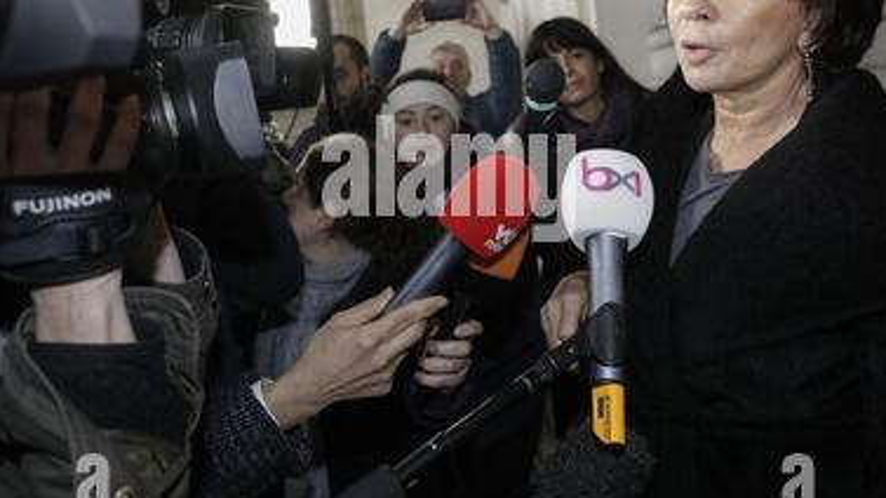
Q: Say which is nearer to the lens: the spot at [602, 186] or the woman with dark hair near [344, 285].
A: The spot at [602, 186].
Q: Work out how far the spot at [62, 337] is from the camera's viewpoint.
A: 4.9 ft.
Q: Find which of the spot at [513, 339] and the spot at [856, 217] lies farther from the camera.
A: The spot at [513, 339].
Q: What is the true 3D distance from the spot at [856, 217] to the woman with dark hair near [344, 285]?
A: 3.1 ft.
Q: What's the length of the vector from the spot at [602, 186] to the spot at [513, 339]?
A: 1.8 ft.
